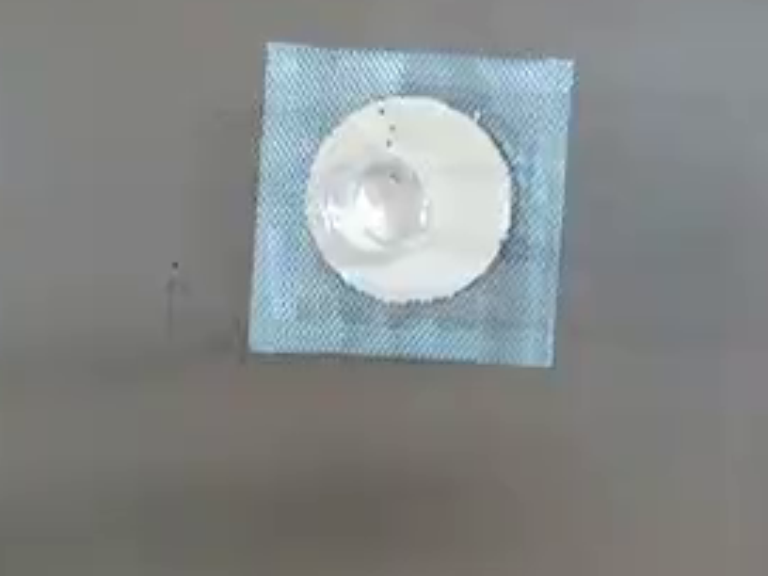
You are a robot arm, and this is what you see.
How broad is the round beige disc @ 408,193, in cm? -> Something like 8.0 centimeters.
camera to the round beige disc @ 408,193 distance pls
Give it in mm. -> About 438 millimeters.
